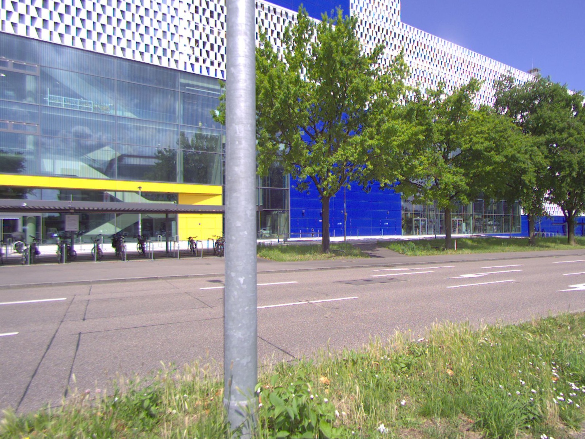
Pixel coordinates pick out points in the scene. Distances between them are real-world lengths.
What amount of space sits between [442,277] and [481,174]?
58.9ft

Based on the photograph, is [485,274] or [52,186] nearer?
[485,274]

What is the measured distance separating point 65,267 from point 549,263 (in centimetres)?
2099

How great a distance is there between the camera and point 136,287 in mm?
10122

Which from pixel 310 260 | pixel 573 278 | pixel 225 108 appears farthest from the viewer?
pixel 310 260

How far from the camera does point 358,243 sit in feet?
93.9

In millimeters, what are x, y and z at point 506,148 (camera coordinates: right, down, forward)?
(14277, -4556, 23252)

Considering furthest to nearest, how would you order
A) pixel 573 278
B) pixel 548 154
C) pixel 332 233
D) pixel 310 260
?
pixel 332 233
pixel 548 154
pixel 310 260
pixel 573 278

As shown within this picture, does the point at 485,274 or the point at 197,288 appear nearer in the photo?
the point at 197,288

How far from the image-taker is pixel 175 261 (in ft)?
54.9

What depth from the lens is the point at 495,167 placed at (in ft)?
77.4

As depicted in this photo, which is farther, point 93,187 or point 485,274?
point 93,187

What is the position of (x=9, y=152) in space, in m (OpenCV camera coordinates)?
(-20.65, -4.70, 27.60)

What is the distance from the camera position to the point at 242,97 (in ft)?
7.02

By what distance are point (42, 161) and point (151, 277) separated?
22297 millimetres

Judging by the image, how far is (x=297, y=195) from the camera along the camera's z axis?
130 feet

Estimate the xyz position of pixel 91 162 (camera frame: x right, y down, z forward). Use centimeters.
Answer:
(-1628, -443, 3030)

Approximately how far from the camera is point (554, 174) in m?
31.8

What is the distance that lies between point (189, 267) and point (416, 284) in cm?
910

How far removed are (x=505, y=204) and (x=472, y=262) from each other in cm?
1880

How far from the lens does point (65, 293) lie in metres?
9.19

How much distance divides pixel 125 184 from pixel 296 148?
737 inches

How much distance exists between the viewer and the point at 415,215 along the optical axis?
48.7m
